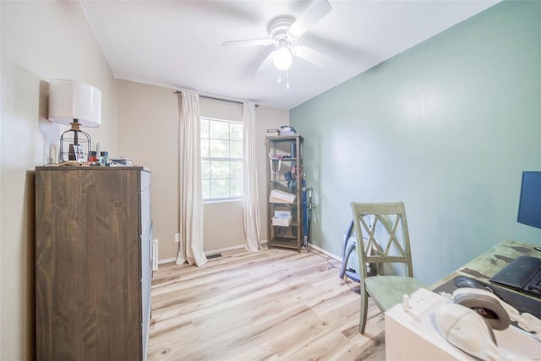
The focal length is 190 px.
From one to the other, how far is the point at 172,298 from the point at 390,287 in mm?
1974

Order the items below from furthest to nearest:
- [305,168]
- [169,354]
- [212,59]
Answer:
[305,168] > [212,59] > [169,354]

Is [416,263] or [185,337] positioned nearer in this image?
[185,337]

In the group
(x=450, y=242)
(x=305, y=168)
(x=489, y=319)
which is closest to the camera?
(x=489, y=319)

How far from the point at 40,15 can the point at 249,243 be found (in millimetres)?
3048

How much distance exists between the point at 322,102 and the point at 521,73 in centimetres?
197

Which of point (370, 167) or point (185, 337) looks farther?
point (370, 167)

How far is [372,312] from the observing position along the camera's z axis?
175 cm

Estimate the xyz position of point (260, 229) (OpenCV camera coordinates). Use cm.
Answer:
(-17, 87, 346)

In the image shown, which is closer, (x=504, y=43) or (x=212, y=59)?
(x=504, y=43)

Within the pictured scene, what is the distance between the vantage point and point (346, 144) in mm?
2664

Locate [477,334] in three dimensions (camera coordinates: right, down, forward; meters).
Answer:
(0.48, 0.36, 0.45)

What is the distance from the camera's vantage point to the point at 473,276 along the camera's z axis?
3.00 feet

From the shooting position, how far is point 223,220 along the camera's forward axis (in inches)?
125

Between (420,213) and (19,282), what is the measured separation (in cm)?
276

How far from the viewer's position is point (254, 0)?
4.51 feet

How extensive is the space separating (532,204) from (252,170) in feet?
9.30

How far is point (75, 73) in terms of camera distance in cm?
135

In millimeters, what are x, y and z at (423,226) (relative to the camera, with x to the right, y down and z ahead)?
(1479, 443, 1889)

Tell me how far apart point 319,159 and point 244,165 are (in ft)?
4.02

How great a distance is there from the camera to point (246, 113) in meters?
3.24

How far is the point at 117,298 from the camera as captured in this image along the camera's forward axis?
967mm

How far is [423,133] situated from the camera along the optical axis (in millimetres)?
1859
